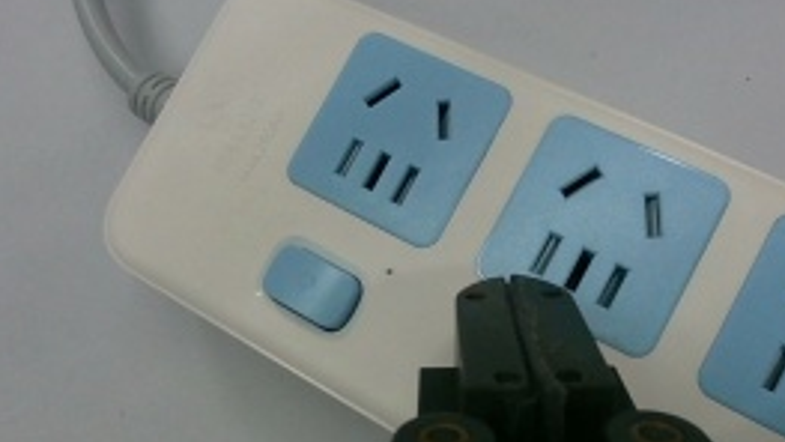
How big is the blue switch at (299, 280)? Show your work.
True span: about 1.9 cm
Endpoints: (269, 263), (352, 311)
Apparent span = sqrt((352 - 269)^2 + (311 - 263)^2) = 96 px
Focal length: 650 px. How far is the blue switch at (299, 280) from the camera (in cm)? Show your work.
Depth = focal length * true span / apparent span = 650 * 1.9 / 96 = 12.9 cm
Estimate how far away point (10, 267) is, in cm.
16.8
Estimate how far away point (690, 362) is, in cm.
10.6
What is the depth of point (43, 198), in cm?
16.9
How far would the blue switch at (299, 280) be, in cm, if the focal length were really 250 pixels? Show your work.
Depth = focal length * true span / apparent span = 250 * 1.9 / 96 = 4.9 cm
